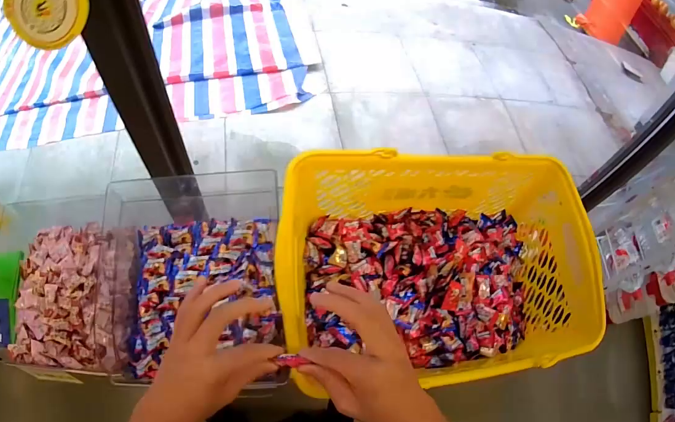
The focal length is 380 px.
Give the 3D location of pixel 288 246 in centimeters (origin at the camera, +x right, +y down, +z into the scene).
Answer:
(-5.7, 4.2, 43.9)

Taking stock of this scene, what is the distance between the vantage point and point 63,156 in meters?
1.711

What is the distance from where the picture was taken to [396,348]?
31.1 cm

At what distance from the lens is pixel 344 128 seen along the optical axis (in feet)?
6.862

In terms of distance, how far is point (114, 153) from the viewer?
6.044ft

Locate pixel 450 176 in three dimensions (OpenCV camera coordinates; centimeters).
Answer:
(17.8, -5.3, 57.2)

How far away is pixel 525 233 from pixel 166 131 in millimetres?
653

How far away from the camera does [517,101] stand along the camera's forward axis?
2691 millimetres

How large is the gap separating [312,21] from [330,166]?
2.472 metres

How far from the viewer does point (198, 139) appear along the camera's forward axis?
76.41 inches

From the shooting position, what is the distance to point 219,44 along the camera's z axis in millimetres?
2341

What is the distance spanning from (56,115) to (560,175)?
8.515 feet

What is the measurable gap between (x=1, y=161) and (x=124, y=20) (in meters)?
2.134

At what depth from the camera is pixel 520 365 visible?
42.6 cm

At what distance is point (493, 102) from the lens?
8.341 feet

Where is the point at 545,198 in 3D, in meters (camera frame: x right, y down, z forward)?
(0.369, -0.023, 0.591)

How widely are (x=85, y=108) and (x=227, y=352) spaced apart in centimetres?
231.4

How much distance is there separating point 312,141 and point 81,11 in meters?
1.759
